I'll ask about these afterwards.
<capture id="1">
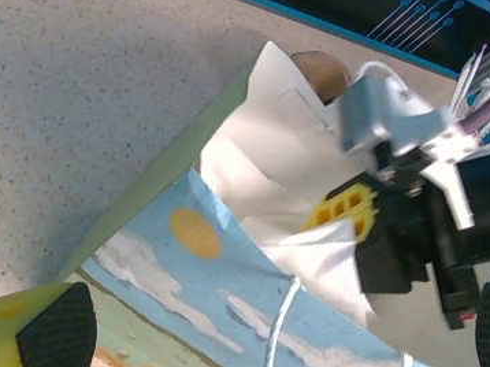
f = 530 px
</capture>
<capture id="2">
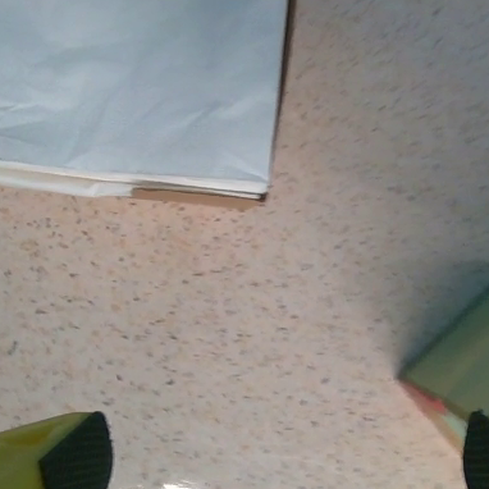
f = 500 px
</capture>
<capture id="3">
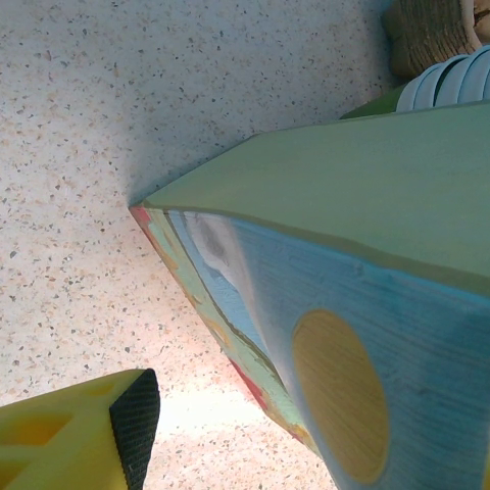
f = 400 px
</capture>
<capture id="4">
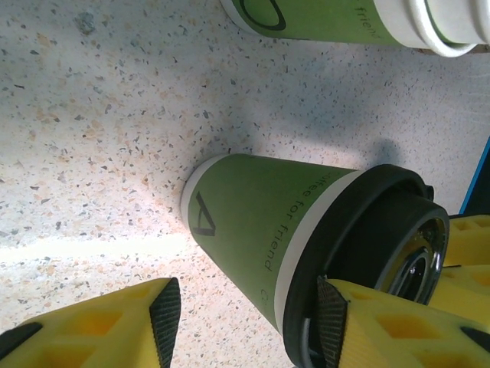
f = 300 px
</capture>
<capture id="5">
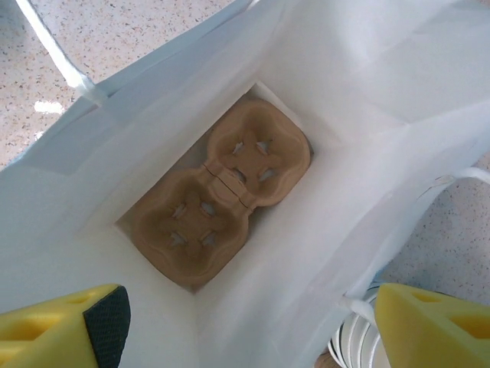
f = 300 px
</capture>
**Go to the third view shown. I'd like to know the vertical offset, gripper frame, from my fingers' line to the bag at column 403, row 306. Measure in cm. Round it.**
4 cm up

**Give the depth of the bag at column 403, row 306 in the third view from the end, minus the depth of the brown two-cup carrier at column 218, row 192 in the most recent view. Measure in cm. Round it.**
-27 cm

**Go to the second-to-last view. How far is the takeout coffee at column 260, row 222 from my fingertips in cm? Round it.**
about 3 cm

